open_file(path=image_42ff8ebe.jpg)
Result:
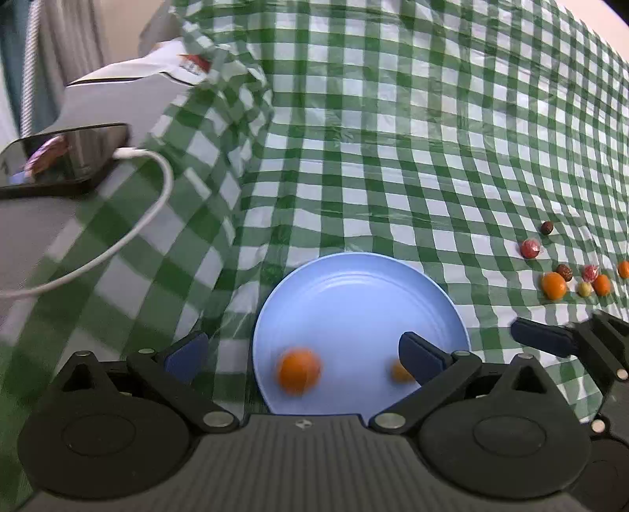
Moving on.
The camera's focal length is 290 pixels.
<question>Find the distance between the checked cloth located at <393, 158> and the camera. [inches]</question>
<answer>17.5 inches.</answer>
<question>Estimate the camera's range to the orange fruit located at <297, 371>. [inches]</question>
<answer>8.3 inches.</answer>
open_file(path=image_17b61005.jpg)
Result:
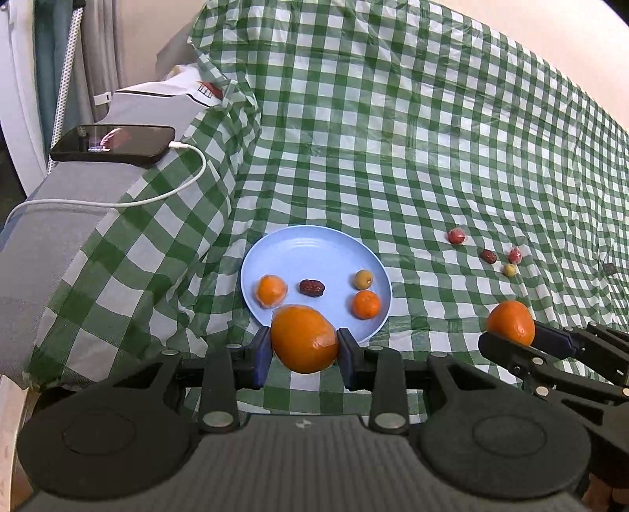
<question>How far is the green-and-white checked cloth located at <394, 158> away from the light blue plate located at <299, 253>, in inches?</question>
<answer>14.6 inches.</answer>
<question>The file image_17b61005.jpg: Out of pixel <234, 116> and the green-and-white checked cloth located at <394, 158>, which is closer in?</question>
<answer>Pixel <234, 116>.</answer>
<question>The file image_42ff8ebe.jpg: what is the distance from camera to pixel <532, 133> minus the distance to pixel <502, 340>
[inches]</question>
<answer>6.5 inches.</answer>
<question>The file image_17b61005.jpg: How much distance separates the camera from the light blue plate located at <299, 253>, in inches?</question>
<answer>16.6 inches.</answer>
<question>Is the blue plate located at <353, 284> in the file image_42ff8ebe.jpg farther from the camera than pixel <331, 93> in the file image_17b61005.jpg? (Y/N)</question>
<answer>N.</answer>
